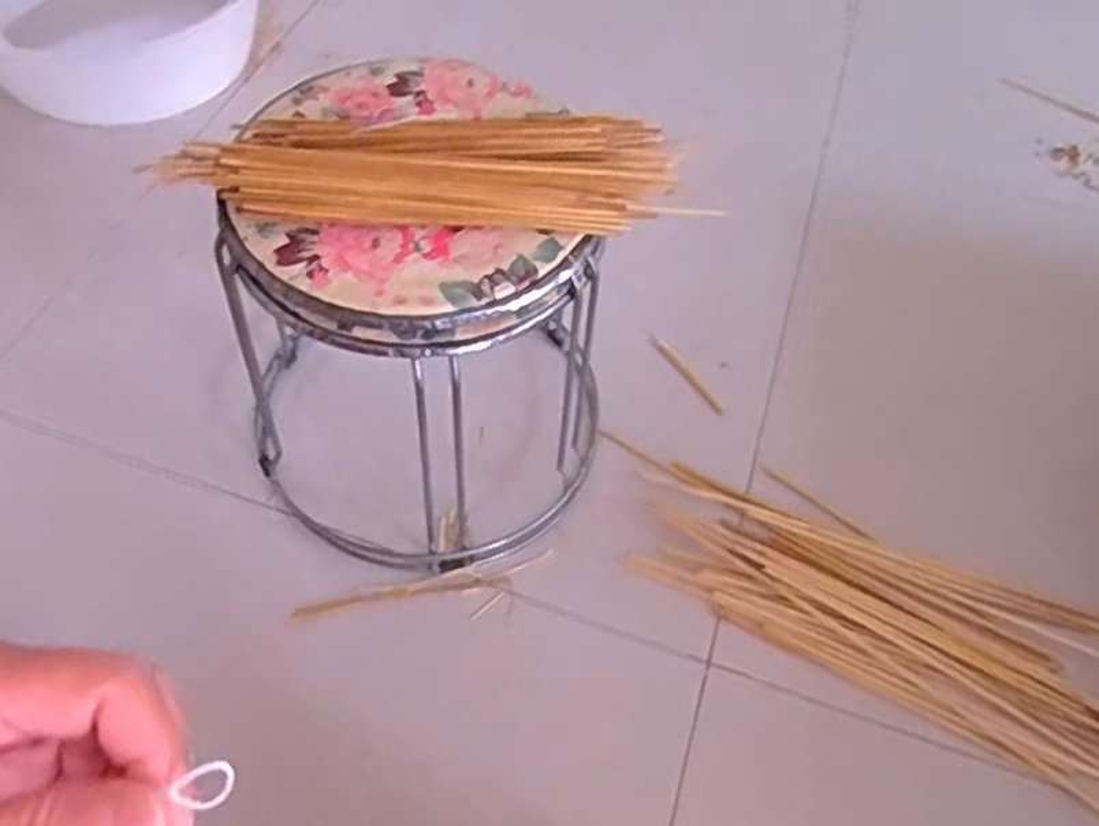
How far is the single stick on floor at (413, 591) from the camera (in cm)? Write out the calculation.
Opposite edges: (297, 608), (510, 575)
Actual size across the view ≈ 20.5 cm
Size in the image = √((510 - 297)² + (608 - 575)²) = 216 px
Focal length ≈ 860 px
Distance = focal length × actual size / size in the image = 860 × 20.5 / 216 = 81.6 cm
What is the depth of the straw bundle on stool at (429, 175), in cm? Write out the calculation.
Opposite edges: (142, 171), (674, 171)
Actual size across the view ≈ 38.4 cm
Size in the image = 674 - 142 = 532 px
Distance = focal length × actual size / size in the image = 860 × 38.4 / 532 = 62.1 cm
